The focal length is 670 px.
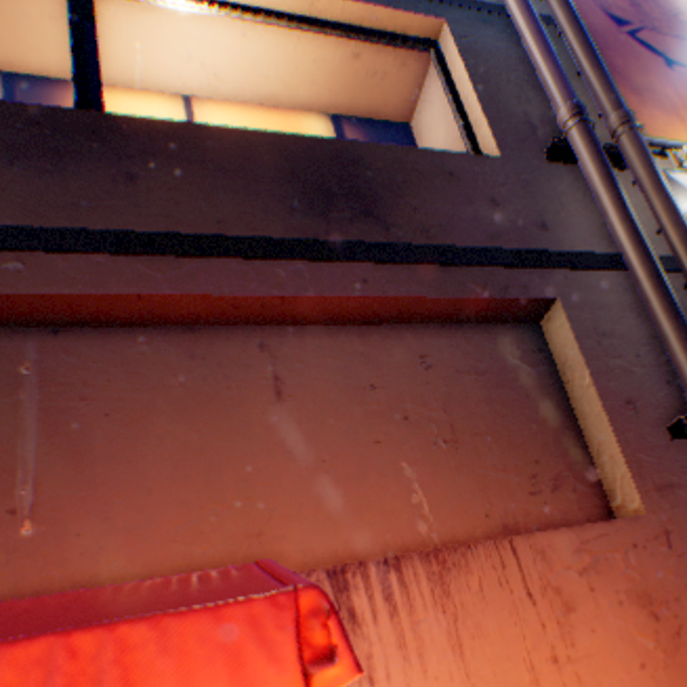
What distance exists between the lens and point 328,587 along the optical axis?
310 centimetres

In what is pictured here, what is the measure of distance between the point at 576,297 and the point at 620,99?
2018 mm

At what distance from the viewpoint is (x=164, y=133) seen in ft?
15.2

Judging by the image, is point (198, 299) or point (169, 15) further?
point (169, 15)

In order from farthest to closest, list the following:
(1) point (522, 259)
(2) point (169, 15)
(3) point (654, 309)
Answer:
(2) point (169, 15)
(1) point (522, 259)
(3) point (654, 309)

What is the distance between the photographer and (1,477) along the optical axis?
11.2 feet

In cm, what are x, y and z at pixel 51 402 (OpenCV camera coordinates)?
(-144, 34, 371)

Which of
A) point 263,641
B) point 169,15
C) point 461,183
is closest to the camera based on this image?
point 263,641

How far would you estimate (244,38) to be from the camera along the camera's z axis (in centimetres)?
617

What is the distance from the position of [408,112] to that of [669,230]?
3041 millimetres

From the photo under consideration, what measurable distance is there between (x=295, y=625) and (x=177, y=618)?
0.34 m

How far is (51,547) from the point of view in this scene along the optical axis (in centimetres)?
327

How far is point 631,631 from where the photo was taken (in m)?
3.24

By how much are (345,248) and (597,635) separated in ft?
9.01

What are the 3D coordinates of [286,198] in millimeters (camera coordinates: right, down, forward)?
(-310, -870, 4551)

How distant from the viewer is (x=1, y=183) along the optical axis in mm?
4103

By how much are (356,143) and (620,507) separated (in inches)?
121

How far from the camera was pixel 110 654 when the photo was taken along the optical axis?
191 centimetres

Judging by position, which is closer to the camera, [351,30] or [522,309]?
[522,309]

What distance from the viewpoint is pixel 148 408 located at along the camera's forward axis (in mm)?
3792

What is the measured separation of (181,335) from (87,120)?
142 centimetres

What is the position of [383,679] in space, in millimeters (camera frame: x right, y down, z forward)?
(181, 1537, 2884)

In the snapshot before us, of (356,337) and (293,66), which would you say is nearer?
(356,337)
